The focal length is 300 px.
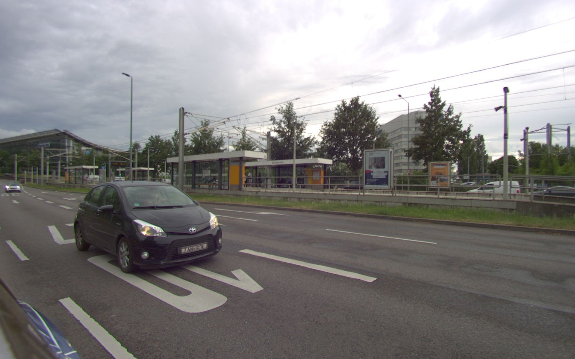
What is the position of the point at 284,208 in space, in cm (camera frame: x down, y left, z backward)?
(141, -6, -1460)

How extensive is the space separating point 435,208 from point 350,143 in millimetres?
27047

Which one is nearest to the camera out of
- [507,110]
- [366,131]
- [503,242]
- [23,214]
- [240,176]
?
[503,242]

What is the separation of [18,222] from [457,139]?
36619 millimetres

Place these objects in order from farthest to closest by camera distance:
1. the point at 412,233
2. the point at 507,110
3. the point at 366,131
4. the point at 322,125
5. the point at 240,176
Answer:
the point at 322,125 → the point at 366,131 → the point at 240,176 → the point at 507,110 → the point at 412,233

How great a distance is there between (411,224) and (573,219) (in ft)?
14.4

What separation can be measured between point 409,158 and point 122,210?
3587cm

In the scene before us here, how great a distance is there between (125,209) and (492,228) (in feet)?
31.9

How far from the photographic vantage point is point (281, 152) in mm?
48754

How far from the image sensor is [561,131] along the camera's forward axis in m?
36.8

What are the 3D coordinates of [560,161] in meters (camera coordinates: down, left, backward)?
(-1.82, -31.66, -34.07)

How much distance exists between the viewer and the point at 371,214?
459 inches

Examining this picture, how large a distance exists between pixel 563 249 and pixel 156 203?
8.78m

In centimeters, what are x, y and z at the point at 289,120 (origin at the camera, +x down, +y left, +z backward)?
(-929, -98, -4904)

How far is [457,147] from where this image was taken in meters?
32.3

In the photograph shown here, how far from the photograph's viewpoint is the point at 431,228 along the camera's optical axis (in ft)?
29.4

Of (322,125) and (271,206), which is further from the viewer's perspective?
(322,125)

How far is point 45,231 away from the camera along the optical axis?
9318 millimetres

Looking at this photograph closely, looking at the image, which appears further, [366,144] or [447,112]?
[366,144]

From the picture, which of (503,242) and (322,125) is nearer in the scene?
(503,242)

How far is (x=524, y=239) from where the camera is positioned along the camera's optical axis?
7197 mm

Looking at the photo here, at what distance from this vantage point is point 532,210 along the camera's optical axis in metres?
10.2

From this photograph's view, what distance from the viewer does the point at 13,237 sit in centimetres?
850
